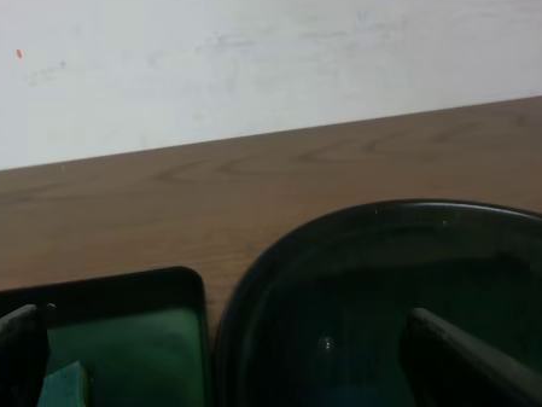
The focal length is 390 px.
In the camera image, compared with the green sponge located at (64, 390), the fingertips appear higher.
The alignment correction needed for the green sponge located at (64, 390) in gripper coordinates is 0.09 m to the left and 0.14 m down.
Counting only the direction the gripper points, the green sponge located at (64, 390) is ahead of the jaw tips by 0.08 m.
